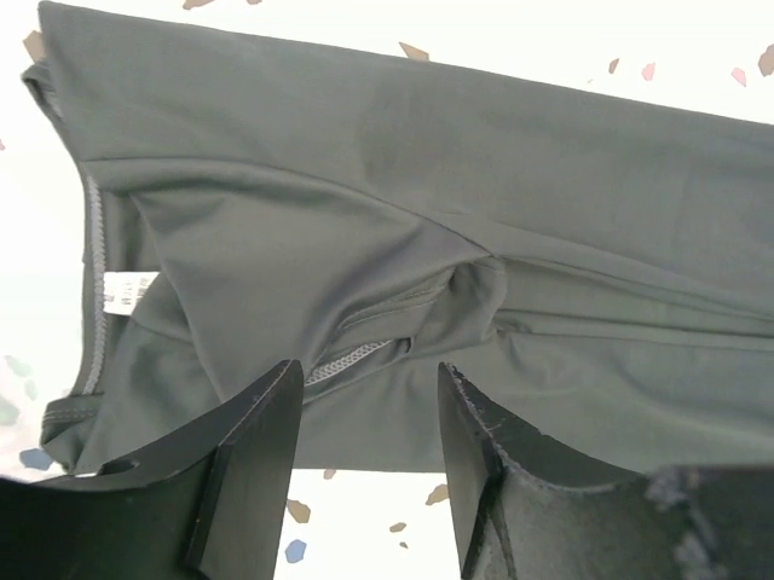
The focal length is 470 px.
Input: Reading the photo left to right like a line of English text, do you come to the grey cloth at (560, 242) before or after the photo's centre?
Output: after
Input: Taking min over x of the image's centre point and the grey cloth at (560, 242), which would be picked, the object or the centre?
Output: the centre
